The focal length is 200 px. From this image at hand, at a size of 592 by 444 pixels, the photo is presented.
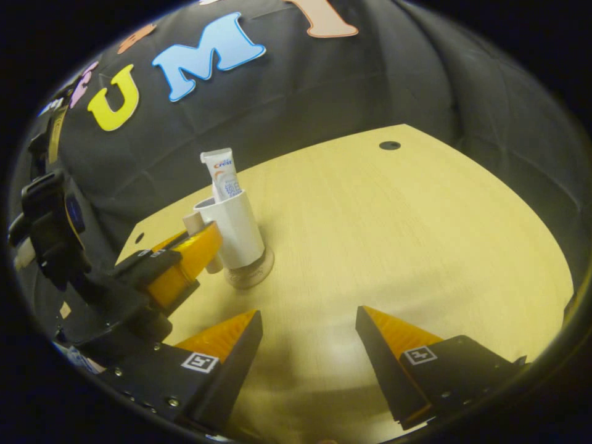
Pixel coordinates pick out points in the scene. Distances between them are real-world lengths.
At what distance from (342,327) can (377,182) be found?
0.964 feet

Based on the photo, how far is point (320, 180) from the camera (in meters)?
0.420

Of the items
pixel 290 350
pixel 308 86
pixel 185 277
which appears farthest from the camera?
pixel 308 86

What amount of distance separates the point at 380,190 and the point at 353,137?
0.319 metres

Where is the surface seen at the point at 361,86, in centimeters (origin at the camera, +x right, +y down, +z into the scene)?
(19.1, -47.1, 43.9)

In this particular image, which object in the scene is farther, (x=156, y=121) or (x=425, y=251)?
(x=156, y=121)

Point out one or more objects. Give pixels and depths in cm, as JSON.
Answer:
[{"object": "round coaster", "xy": [253, 274], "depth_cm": 28.3}, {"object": "white cup", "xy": [234, 231], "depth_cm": 24.2}]

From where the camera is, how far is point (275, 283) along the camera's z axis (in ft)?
0.874

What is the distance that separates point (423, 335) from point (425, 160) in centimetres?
41.3

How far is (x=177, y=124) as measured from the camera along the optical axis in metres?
0.504

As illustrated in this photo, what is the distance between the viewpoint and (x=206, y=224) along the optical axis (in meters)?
0.217

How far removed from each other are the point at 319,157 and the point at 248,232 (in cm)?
35.4

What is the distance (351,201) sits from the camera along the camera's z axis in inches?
13.24

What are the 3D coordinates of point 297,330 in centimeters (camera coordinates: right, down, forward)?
(0.1, 14.7, 20.5)

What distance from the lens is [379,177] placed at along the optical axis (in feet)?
1.178

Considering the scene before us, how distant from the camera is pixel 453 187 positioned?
0.271 meters

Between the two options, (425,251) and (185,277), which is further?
(425,251)

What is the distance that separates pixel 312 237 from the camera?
0.308 meters
